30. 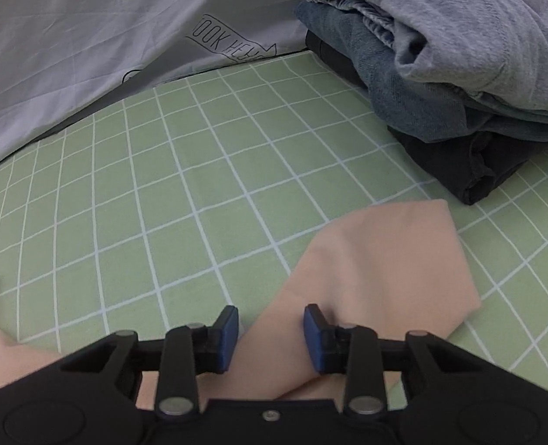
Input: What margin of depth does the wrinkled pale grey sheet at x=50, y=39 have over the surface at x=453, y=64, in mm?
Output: 142
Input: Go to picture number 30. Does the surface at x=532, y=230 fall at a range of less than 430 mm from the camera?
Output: Yes
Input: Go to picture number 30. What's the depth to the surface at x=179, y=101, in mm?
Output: 314
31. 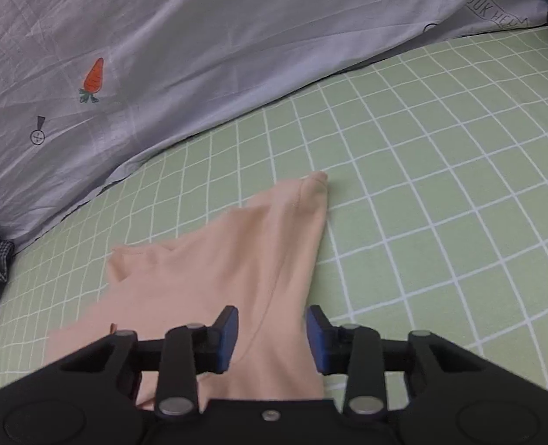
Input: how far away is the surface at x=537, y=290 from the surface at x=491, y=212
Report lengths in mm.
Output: 69
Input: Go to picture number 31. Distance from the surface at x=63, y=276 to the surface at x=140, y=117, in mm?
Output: 247
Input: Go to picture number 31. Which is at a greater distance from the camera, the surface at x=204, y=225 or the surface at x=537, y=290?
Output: surface at x=204, y=225
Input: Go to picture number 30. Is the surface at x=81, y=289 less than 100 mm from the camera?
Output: No
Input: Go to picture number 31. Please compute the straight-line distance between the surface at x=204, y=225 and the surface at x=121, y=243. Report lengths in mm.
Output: 124
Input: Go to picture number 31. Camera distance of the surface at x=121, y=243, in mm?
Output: 357
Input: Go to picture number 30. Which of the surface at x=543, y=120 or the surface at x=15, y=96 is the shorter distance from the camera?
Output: surface at x=543, y=120
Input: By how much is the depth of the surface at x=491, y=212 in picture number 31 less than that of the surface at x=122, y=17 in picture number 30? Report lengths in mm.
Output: 69
